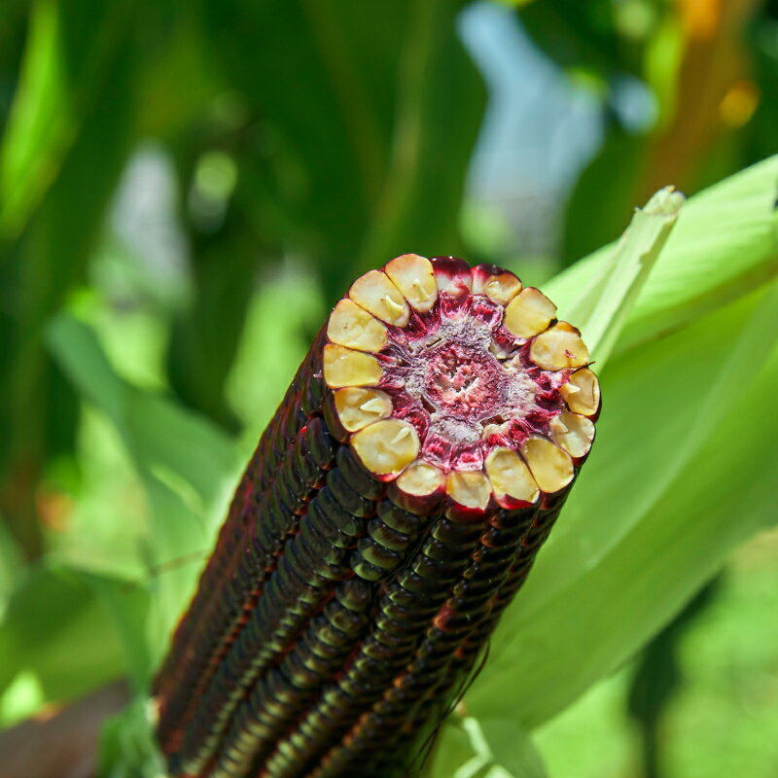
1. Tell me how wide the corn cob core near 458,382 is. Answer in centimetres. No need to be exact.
4 centimetres.
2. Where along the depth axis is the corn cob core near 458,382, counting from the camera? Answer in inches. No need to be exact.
8 inches.
